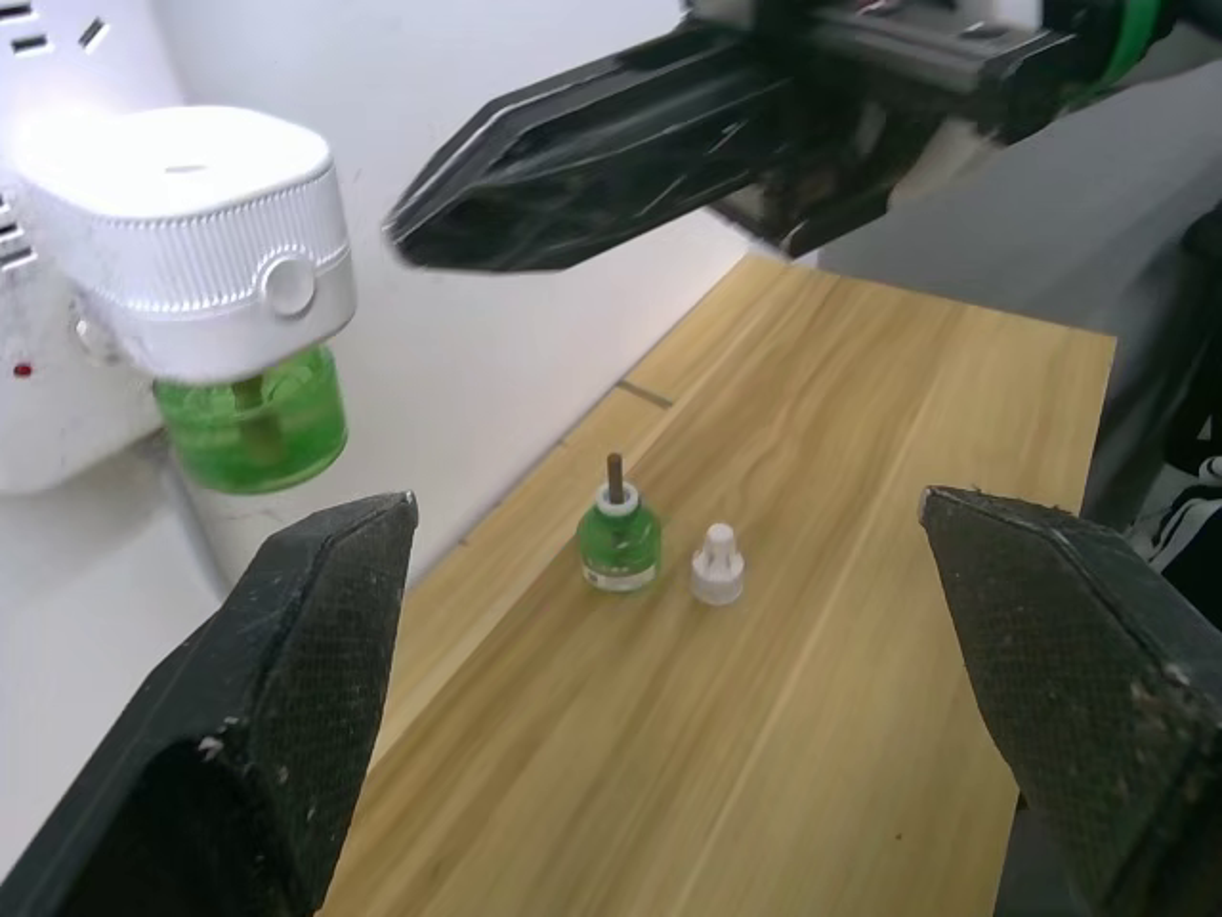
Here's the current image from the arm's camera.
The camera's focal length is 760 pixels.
How long is the small white cap, measured along its longest visible side? [centimeters]
4.3
Let's figure out how wide the small white cap is. [centimeters]
2.6
how far between the small green bottle seen at column 617, row 543 and the green liquid bottle seen at column 252, row 419
[centimeters]
22.7
Of the small white cap and the green liquid bottle seen at column 252, row 419, which has the smaller depth?
green liquid bottle
How far is the small green bottle seen at column 617, row 543 from me, looking through this camera? [centimeters]
38.7
